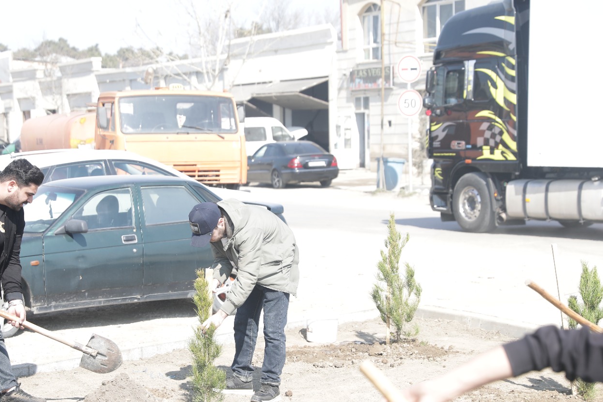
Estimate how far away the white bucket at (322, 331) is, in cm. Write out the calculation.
Opposite edges: (306, 331), (337, 331)
True size ≈ 30.1 cm
Size in pixels = 337 - 306 = 31 px
Focal length ≈ 790 px
Depth = focal length * true size / size in pixels = 790 * 30.1 / 31 = 767.1 cm
